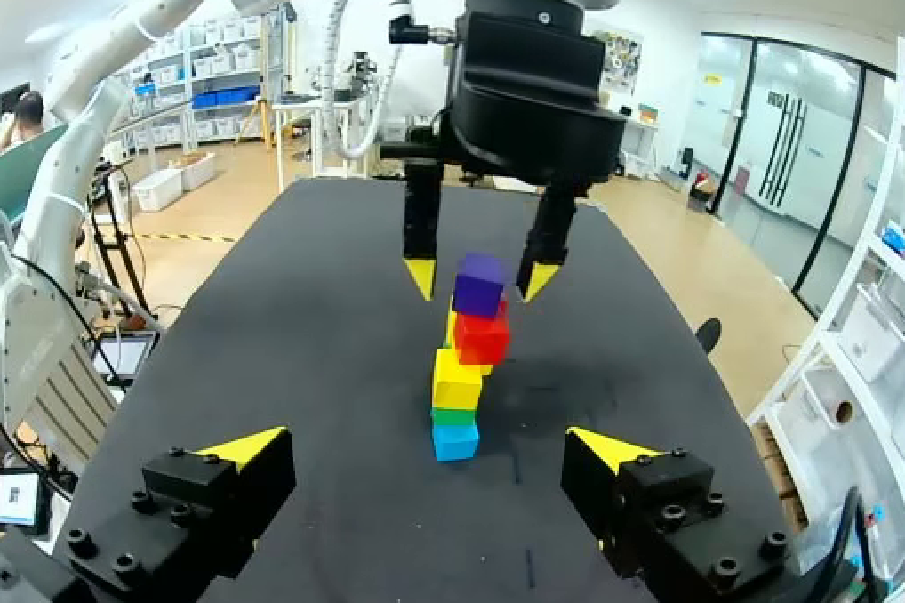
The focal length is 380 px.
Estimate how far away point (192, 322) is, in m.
0.372
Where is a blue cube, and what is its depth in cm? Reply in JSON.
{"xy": [456, 440], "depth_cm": 27.0}
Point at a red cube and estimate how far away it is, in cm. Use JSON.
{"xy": [479, 337], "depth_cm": 23.8}
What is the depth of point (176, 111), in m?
2.543
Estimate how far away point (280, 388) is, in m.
0.321
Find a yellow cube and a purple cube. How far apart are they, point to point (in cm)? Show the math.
Yellow cube: pixel (456, 381), depth ≈ 24.3 cm
Purple cube: pixel (479, 283), depth ≈ 23.0 cm
Difference in the image plane ≈ 6.5 cm
Depth difference = 24.3 - 23.0 = 1.3 cm
Straight-line distance = sqrt(difference in the image plane^2 + depth difference^2) = sqrt(6.5^2 + 1.3^2) = 6.6 cm
